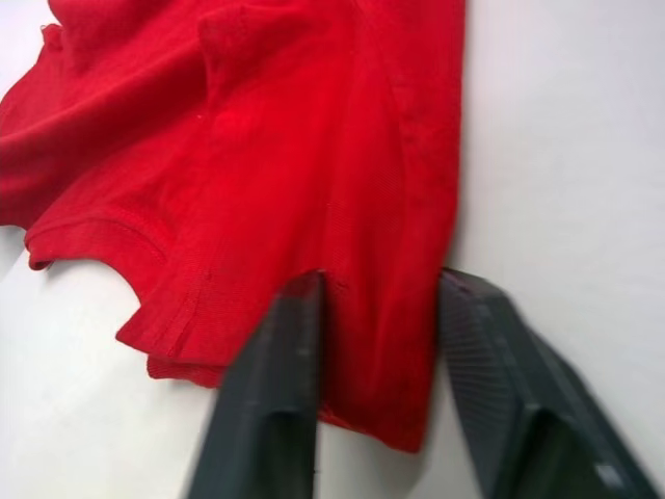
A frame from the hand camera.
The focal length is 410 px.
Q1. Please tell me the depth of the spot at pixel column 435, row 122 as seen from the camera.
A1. 99 millimeters, roughly.

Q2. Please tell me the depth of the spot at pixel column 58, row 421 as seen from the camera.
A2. 169 millimeters, roughly.

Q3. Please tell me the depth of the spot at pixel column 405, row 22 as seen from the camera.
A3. 106 millimeters, roughly.

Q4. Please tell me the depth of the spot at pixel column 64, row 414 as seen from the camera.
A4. 169 millimeters, roughly.

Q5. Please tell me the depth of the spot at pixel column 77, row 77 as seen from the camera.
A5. 214 millimeters, roughly.

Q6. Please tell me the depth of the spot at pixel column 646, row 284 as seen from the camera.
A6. 80 millimeters, roughly.

